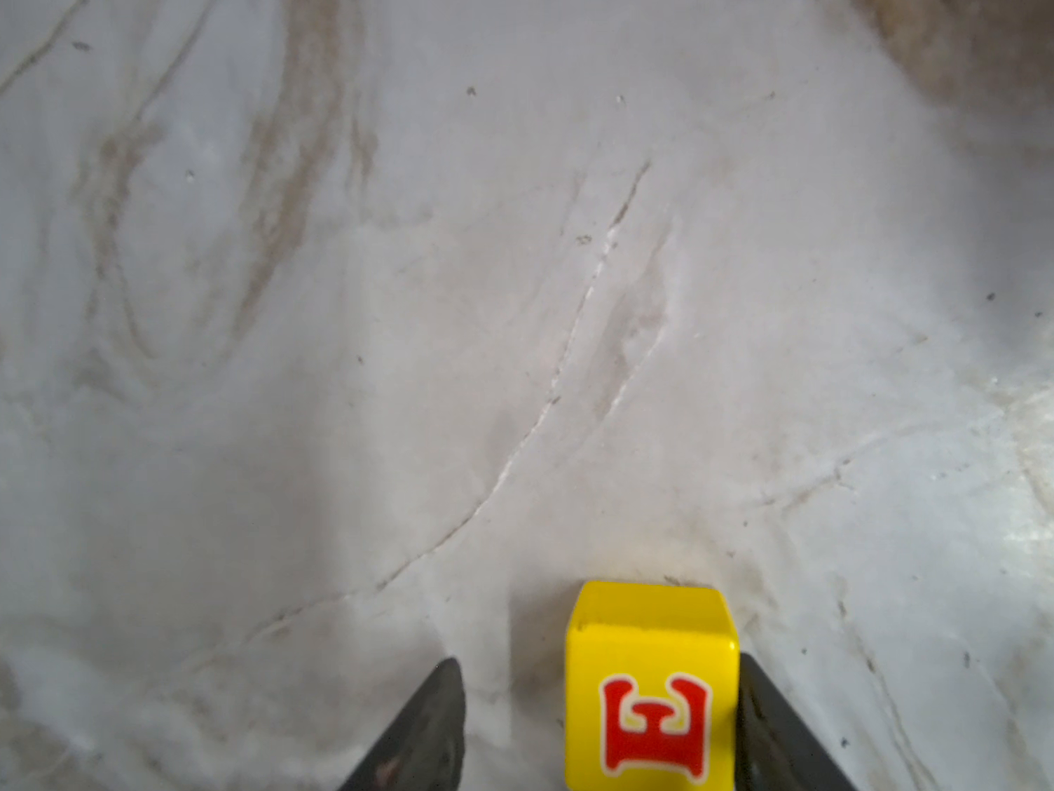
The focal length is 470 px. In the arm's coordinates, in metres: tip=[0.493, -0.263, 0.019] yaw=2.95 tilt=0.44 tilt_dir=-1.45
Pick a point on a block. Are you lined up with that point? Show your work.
Block: pixel (651, 640)
Spot straight below the gripper: (599, 681)
Offset right in the picture ≈ 0.011 m
Offset up in the picture ≈ 0.017 m
Picture right, in the arm's axes = (cos(yaw), sin(yaw)) = (cos(2.95), sin(2.95)) = (-0.982, 0.190)
Picture up, in the arm's axes = (-sin(yaw), cos(yaw)) = (-0.190, -0.982)
Move = offset right · picture right + offset up · picture up = 0.011 · (-0.982, 0.190) + 0.017 · (-0.190, -0.982) = (-0.014, -0.015) m
Target = tip + move = (0.493, -0.263) + (-0.014, -0.015) = (0.479, -0.278) m
Length of the move = √((-0.014)² + (-0.015)²) = 0.021 m
Lined up (within 0.02 m)? 0.021 ≥ 0.02, so no
